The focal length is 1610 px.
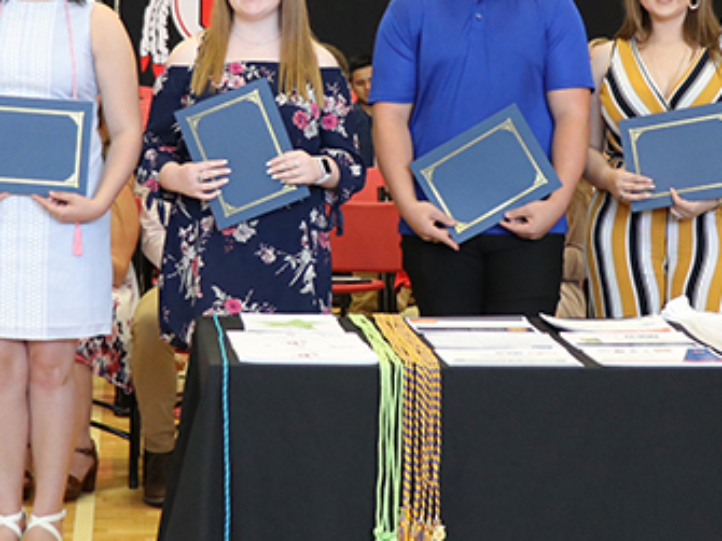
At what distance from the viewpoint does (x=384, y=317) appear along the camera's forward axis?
296 centimetres

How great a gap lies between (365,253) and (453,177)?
227 cm

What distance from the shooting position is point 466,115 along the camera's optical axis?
352cm

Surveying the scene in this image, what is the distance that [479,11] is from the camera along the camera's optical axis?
352 cm

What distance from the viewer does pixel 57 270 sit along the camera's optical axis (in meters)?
3.39

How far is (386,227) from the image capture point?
5.64 metres

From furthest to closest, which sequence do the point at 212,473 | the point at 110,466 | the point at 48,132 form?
the point at 110,466, the point at 48,132, the point at 212,473

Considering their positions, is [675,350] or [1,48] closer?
[675,350]

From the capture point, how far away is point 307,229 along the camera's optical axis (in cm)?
355

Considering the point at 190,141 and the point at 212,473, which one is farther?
the point at 190,141

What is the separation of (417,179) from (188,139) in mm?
498

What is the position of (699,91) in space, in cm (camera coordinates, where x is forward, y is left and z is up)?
(355, -73, 39)

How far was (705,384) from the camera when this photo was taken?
261cm

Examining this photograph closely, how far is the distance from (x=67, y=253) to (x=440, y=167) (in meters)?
0.81

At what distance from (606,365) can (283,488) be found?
1.81 ft

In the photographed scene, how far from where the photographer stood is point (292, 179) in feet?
11.2

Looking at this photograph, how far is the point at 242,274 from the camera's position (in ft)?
11.6

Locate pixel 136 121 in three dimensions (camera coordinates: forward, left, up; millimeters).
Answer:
(3485, 489, 324)

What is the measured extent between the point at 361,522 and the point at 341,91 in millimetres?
1287

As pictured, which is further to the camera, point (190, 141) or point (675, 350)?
point (190, 141)

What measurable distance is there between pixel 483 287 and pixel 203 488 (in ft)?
4.14

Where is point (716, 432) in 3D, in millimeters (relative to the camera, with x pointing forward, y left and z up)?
(2621, -566, -259)

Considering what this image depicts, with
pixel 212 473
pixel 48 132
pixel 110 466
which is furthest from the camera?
pixel 110 466
